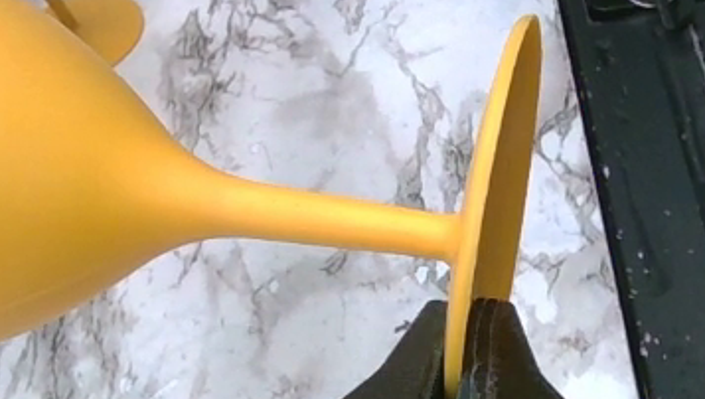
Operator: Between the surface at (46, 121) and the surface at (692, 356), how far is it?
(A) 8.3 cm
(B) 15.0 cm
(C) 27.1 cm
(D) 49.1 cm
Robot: C
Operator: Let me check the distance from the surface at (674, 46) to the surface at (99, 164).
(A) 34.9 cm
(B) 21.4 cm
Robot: A
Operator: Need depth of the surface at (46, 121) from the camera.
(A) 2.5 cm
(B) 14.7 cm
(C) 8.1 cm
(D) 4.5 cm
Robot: B
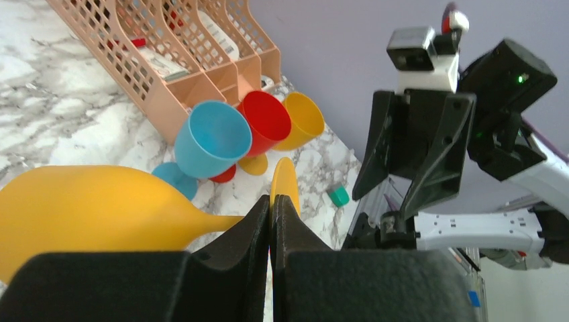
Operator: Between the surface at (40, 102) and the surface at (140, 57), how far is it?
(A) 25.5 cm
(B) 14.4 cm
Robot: B
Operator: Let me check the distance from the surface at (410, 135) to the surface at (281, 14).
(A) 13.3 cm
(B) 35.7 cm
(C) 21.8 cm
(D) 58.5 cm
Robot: D
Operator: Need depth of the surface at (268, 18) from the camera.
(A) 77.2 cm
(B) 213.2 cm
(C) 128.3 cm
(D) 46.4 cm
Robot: A
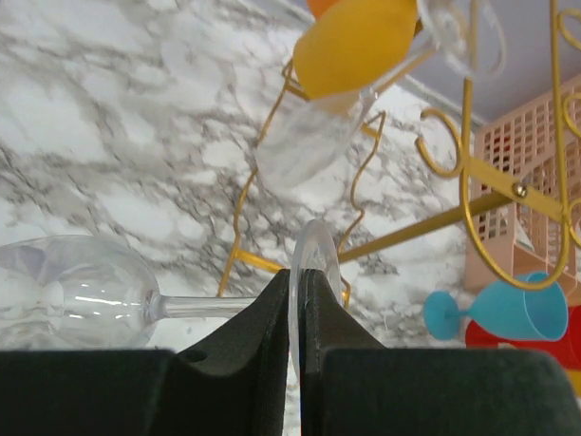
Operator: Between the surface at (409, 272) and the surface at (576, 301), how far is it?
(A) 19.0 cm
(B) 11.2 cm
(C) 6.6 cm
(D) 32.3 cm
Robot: D
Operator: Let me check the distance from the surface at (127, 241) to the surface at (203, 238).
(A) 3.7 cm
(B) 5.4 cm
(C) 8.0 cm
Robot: C
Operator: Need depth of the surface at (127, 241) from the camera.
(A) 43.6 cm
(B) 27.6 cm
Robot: A
